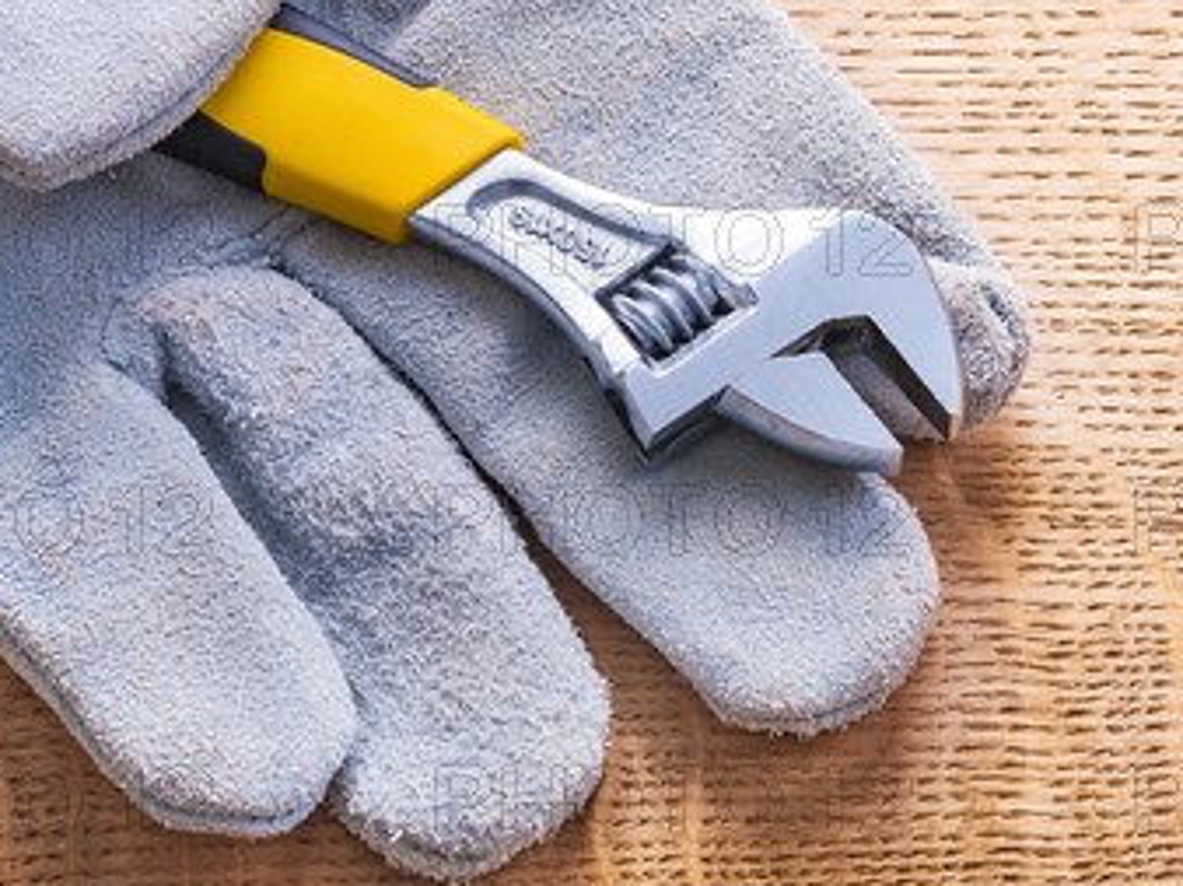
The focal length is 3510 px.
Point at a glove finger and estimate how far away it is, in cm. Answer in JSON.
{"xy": [677, 527], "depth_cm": 44.5}
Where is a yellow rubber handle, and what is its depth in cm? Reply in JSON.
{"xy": [330, 127], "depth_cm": 44.6}
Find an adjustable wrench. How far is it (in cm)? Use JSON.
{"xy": [554, 236], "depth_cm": 44.7}
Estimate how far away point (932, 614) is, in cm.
44.4
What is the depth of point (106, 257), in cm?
45.2
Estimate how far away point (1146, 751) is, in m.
0.451
